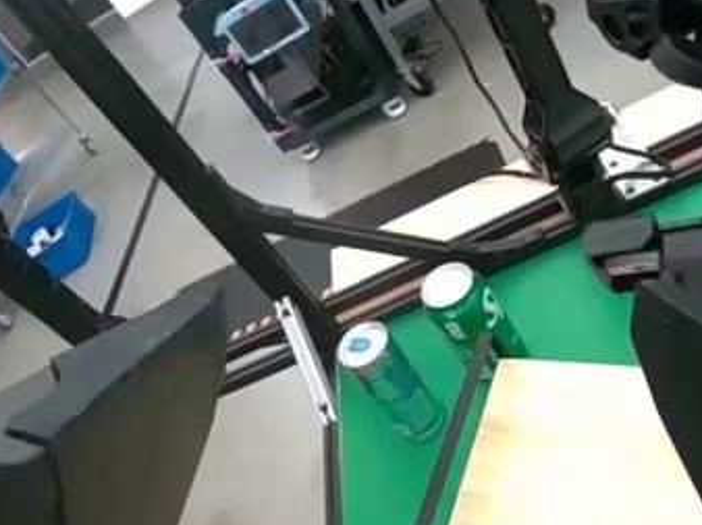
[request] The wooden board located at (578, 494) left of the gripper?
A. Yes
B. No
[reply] B
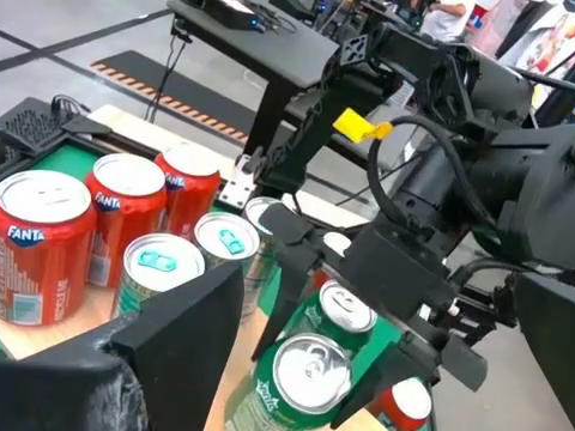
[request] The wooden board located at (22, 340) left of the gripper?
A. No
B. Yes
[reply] B
